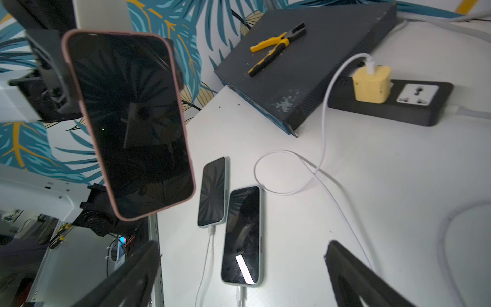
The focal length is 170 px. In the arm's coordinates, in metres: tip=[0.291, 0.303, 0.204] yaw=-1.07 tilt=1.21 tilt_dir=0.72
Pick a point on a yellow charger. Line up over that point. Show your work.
Yellow charger: pixel (372, 85)
Going straight down, the gripper lands at: (314, 282)
Error right in the image ≈ 0.149 m
Error up in the image ≈ 0.208 m
Image right, in the arm's axes = (cos(yaw), sin(yaw)) = (cos(-1.07), sin(-1.07)) = (0.480, -0.877)
Image up, in the arm's axes = (-sin(yaw), cos(yaw)) = (0.877, 0.480)
Move = error right × image right + error up × image up = 0.149 × (0.480, -0.877) + 0.208 × (0.877, 0.480) = (0.254, -0.031) m
Goal = tip + move = (0.291, 0.303) + (0.254, -0.031) = (0.545, 0.272) m
Length of the move = √(0.254² + (-0.031)²) = 0.256 m
Lined up before the move (within 0.02 m)? 0.256 ≥ 0.02, so no
